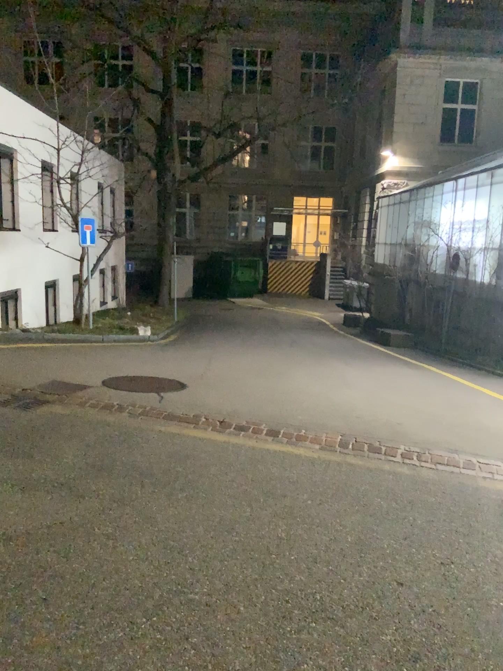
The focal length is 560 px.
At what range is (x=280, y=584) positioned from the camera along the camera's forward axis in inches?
109

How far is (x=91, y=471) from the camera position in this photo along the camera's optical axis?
154 inches

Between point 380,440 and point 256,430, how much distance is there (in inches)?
42.8

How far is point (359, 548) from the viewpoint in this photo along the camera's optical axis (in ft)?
10.4

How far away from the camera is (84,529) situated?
3.14 meters

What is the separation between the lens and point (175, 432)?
4.87 metres

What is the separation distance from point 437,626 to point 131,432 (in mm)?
2939

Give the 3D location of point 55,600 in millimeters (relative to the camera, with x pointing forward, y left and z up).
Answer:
(2535, 888, -1236)

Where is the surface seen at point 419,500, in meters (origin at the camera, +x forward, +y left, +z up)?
(3.84, -1.16, -1.19)

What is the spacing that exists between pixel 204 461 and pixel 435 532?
1.75m

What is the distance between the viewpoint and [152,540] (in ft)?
10.2

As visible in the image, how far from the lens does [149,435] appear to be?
4754 mm

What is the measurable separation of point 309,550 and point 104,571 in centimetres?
110

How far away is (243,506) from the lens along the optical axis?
3605 millimetres

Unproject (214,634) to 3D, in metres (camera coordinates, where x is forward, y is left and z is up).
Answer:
(2.40, 0.15, -1.31)

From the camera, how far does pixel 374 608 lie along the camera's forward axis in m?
2.65
